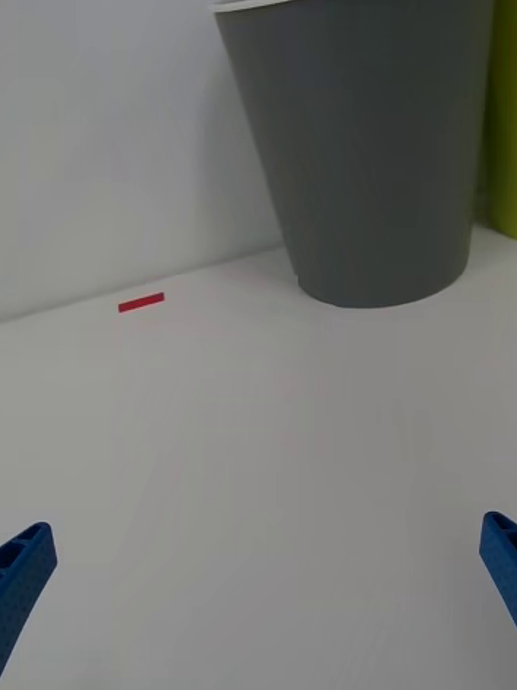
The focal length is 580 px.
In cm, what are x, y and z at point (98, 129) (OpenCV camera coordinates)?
(-14.1, -19.0, 51.7)

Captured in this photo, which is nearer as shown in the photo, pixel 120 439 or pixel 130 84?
pixel 120 439

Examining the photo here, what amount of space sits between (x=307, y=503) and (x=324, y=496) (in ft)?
0.036

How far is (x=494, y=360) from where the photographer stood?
385 millimetres

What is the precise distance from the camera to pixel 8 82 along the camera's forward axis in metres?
0.485

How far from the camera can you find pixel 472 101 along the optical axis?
0.397 m

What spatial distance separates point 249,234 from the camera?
0.595 meters

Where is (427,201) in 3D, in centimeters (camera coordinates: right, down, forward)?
(12.3, -10.5, 41.9)

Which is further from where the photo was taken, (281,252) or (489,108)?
(281,252)

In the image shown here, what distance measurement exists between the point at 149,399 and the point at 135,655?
0.198 m

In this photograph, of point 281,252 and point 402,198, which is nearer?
point 402,198

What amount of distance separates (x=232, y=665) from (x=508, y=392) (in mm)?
231

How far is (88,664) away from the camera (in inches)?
10.19

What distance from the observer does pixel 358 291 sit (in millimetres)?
467

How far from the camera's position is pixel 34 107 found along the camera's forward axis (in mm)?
498

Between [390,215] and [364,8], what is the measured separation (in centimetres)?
13.7

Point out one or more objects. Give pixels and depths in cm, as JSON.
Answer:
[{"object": "gray bin", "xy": [370, 148], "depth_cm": 39.3}]

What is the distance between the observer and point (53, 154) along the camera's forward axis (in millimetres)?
520
